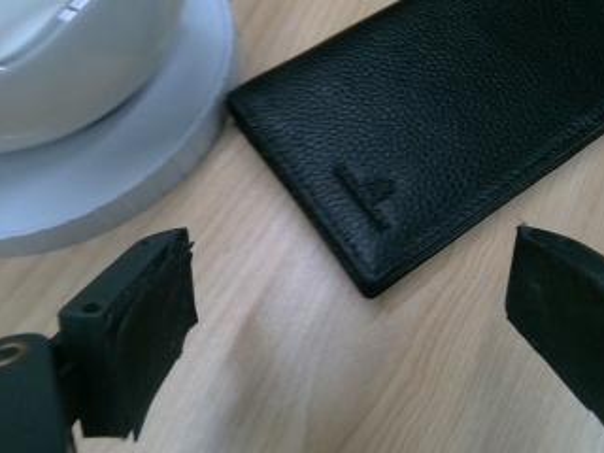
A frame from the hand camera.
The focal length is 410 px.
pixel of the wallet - (472,121)
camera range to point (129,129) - 0.156 m
